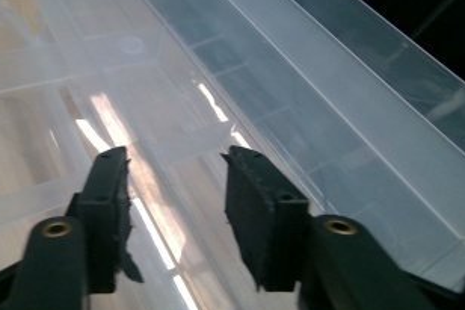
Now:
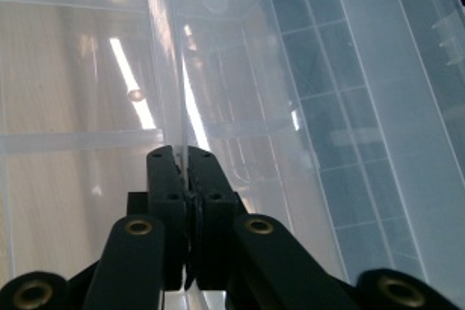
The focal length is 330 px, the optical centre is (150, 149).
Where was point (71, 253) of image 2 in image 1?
out of view
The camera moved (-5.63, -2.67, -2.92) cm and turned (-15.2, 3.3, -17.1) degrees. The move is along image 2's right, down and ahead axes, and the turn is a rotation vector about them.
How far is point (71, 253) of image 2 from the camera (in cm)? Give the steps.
In image 1: out of view, so can't triangulate
Depth ≈ 26.7 cm
